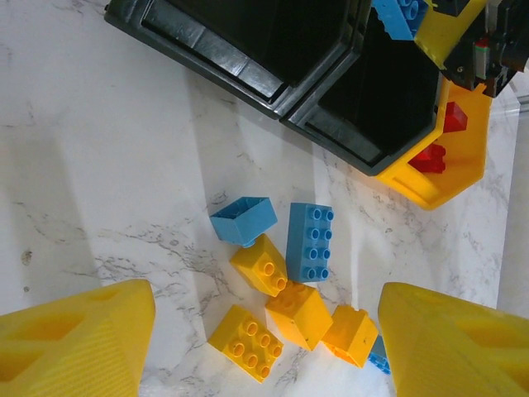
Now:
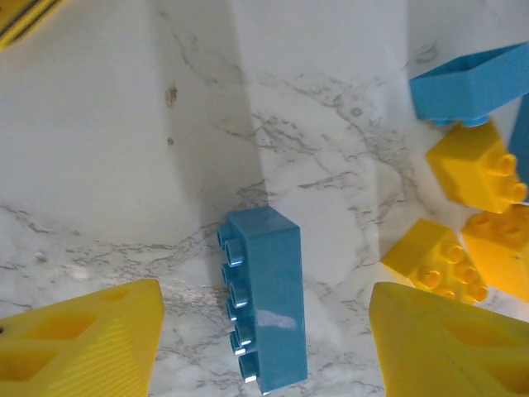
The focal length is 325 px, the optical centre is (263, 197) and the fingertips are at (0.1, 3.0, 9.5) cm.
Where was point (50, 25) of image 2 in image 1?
out of view
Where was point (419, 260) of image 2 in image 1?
[229, 337]
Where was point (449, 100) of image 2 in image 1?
[230, 232]
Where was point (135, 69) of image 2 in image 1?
out of view
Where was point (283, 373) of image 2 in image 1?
out of view
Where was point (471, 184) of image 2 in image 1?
[256, 280]
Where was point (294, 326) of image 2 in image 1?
out of view
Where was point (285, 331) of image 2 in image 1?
out of view
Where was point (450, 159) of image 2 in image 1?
[241, 265]
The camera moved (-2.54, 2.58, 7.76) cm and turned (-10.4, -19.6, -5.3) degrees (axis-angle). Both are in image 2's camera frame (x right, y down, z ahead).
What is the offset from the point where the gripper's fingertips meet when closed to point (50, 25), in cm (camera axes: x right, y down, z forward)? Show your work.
Match in image 1: out of view, so can't triangulate
Depth by eye ≈ 10.1 cm
Right of the camera = (x − centre x) × depth / focal length = (50 − 263) × 10.1 / 325 = -6.6 cm
Down from the camera = (y − centre y) × depth / focal length = (25 − 197) × 10.1 / 325 = -5.3 cm
Offset = (right, down, depth) − fingertips = (-6.6, -5.3, 10.1) − (0.1, 3.0, 9.5) = (-6.7, -8.3, 0.6) cm
Between the fingers? no
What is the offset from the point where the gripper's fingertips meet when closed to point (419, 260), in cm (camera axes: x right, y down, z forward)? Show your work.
Match in image 1: (229, 337)
Lens distortion: small
Corrected for the turn = (229, 337) rotated by (10.4, 19.6, 5.3) degrees = (331, 274)
Shift in x = 331 − 419 = -88 px
Pixels from centre = 331 − 263 = 68 px
Depth = (focal length × move right − pixels from centre × move ahead) / shift = (325 × (-2.54) − 68 × 7.76) / (-88) = (-825.5 − 527.68) / (-88) = -1353.18 / (-88) = 15.4 cm
Right of the camera = (x − centre x) × depth / focal length = (419 − 263) × 15.4 / 325 = 7.4 cm
Down from the camera = (y − centre y) × depth / focal length = (260 − 197) × 15.4 / 325 = 3.0 cm
Offset = (right, down, depth) − fingertips = (7.4, 3.0, 15.4) − (0.1, 3.0, 9.5) = (7.3, 0.0, 5.9) cm
Between the fingers? no
